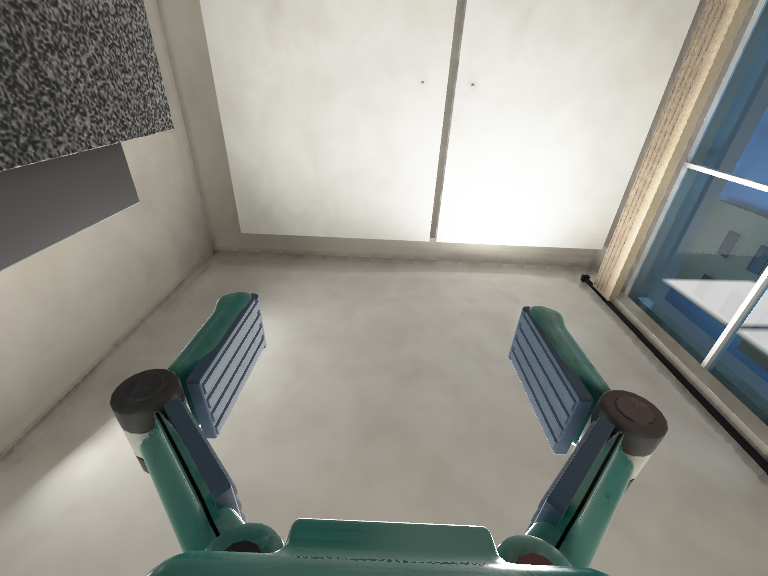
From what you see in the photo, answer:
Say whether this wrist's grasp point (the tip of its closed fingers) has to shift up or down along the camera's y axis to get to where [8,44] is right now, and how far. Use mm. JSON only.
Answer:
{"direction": "up", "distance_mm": 210}

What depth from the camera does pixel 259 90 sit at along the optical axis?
2.87 metres

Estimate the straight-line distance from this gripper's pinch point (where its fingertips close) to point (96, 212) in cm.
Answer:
43.4

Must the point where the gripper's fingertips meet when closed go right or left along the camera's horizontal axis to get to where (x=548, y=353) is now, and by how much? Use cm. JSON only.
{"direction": "right", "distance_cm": 4.9}

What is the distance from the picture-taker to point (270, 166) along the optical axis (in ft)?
10.42

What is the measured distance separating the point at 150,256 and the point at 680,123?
13.025ft

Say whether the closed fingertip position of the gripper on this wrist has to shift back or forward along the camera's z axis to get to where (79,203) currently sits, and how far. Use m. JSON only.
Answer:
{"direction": "forward", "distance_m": 0.242}

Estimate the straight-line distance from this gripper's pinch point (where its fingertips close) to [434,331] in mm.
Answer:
2644

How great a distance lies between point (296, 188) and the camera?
3.27 meters

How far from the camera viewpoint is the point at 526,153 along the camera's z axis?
121.27 inches

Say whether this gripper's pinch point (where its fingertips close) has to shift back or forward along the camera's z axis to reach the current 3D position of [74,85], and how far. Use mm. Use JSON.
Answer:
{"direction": "forward", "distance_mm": 208}

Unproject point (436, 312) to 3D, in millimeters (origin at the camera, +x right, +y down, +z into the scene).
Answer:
(440, 206, 2954)

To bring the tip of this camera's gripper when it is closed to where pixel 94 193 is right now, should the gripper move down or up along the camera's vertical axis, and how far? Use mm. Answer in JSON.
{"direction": "up", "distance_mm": 121}

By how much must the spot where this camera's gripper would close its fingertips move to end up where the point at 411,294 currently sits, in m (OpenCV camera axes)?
(0.247, 0.045, 3.047)

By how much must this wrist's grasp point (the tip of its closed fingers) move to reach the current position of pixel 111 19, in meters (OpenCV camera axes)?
(-0.300, -0.308, 0.249)

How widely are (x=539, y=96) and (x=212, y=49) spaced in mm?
2610

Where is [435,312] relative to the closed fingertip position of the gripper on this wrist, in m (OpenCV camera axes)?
(0.430, 0.191, 2.818)

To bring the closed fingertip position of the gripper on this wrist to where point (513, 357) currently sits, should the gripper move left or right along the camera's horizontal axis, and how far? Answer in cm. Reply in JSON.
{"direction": "right", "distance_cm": 4.7}

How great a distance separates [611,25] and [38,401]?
443.8 cm

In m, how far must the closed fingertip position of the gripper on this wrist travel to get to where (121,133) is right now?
0.45
